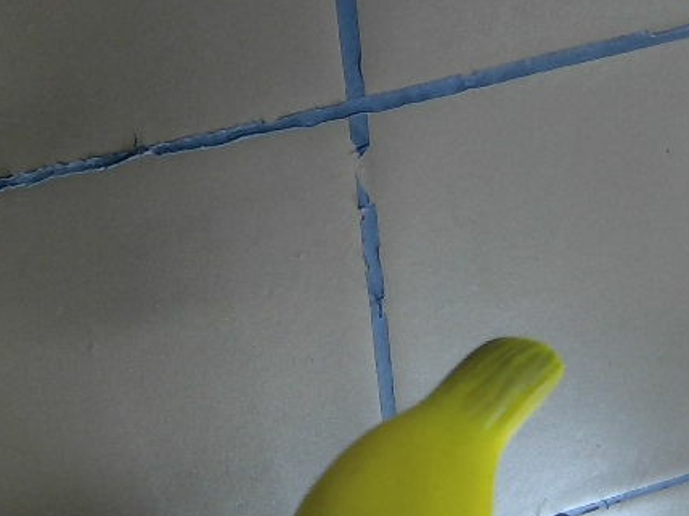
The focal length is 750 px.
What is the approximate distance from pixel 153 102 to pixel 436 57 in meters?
0.141

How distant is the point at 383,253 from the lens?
0.430 metres

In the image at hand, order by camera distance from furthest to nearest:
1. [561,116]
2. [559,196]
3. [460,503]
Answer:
[559,196] → [561,116] → [460,503]

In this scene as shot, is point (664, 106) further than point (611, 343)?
No

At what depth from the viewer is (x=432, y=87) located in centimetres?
38.2

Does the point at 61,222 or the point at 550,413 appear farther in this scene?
the point at 550,413

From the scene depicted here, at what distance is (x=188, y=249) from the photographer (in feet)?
1.286

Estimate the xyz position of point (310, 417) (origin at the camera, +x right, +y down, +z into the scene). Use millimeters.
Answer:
(-22, 102, 484)

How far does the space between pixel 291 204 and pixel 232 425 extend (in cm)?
15.7

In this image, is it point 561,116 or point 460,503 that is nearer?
point 460,503

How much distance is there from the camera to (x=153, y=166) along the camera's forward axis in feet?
1.187

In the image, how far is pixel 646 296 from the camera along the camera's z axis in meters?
0.510

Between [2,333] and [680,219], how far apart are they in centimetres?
40.8

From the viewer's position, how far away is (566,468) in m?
0.590

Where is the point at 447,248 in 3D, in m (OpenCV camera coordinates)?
(0.060, -0.006, 0.441)

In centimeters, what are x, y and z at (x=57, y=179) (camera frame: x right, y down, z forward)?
(-13.7, -3.8, 35.1)

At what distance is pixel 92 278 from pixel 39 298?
2.9cm

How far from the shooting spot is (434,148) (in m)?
0.402

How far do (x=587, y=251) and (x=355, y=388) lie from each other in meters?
0.169

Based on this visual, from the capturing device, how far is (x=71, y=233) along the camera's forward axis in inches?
14.49

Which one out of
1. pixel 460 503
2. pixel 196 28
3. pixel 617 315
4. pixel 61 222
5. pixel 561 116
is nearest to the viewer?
pixel 460 503

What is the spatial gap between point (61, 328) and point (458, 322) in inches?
9.31

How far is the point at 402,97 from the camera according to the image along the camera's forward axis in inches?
14.96
